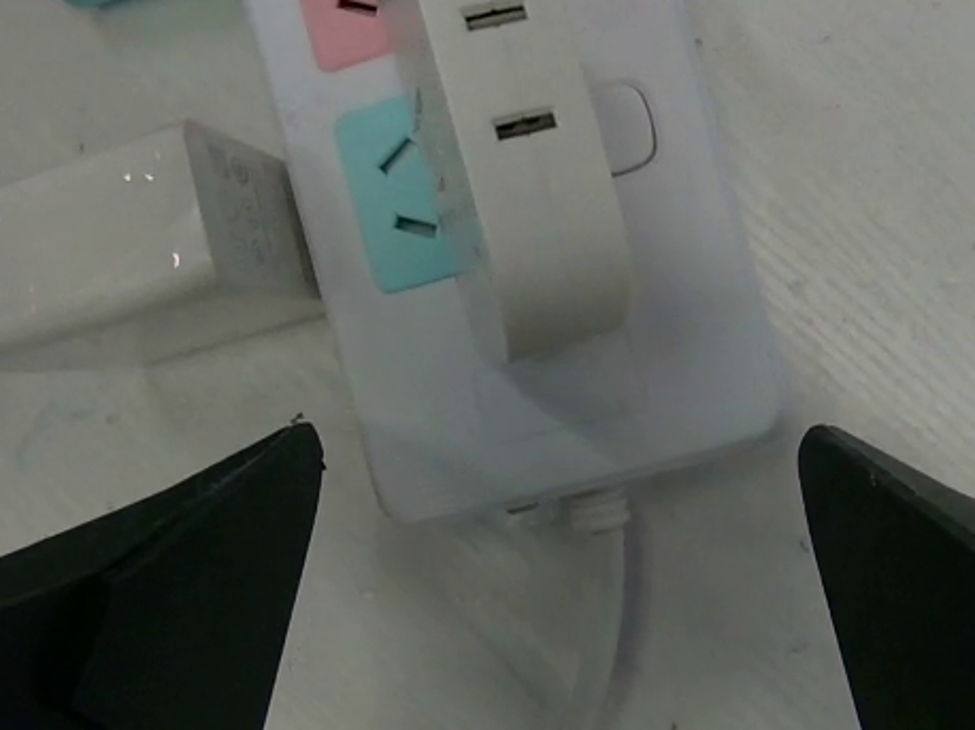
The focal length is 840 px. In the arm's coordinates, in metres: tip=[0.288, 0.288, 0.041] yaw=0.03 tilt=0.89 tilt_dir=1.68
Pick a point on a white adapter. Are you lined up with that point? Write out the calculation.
White adapter: pixel (150, 250)
Going straight down, the gripper lands at: (560, 446)
Error right in the picture ≈ -0.061 m
Error up in the picture ≈ 0.033 m
Picture right, in the arm's axes = (cos(yaw), sin(yaw)) = (cos(0.03), sin(0.03)) = (1.000, 0.030)
Picture up, in the arm's axes = (-sin(yaw), cos(yaw)) = (-0.030, 1.000)
Move = error right · picture right + error up · picture up = -0.061 · (1.000, 0.030) + 0.033 · (-0.030, 1.000) = (-0.062, 0.031) m
New position = tip + move = (0.288, 0.288) + (-0.062, 0.031) = (0.226, 0.319) m
Length of the move = √((-0.062)² + 0.031²) = 0.069 m
Lined up (within 0.02 m)? 0.069 ≥ 0.02, so no
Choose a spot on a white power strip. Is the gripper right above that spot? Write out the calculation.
White power strip: pixel (467, 435)
Going straight down, the gripper lands at: (560, 446)
Error right in the picture ≈ -0.017 m
Error up in the picture ≈ 0.002 m
Picture right, in the arm's axes = (cos(yaw), sin(yaw)) = (cos(0.03), sin(0.03)) = (1.000, 0.030)
Picture up, in the arm's axes = (-sin(yaw), cos(yaw)) = (-0.030, 1.000)
Move = error right · picture right + error up · picture up = -0.017 · (1.000, 0.030) + 0.002 · (-0.030, 1.000) = (-0.017, 0.001) m
New position = tip + move = (0.288, 0.288) + (-0.017, 0.001) = (0.271, 0.289) m
Length of the move = √((-0.017)² + 0.001²) = 0.017 m
Lined up (within 0.02 m)? 0.017 < 0.02, so yes
